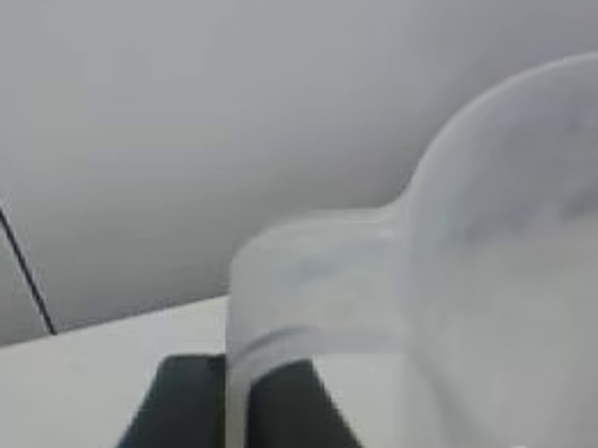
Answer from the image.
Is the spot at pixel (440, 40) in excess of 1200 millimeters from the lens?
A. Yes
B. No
B

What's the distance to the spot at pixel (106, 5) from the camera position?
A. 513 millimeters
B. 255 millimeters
A

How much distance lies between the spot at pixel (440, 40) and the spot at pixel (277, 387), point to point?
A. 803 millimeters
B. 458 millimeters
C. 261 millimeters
B

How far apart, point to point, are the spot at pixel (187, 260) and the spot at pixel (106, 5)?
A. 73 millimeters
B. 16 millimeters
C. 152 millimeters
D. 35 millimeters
C

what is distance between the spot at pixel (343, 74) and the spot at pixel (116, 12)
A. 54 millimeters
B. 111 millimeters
B

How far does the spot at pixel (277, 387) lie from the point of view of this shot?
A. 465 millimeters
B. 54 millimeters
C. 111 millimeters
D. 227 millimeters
C

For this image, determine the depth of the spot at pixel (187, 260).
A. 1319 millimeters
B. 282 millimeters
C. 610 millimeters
C

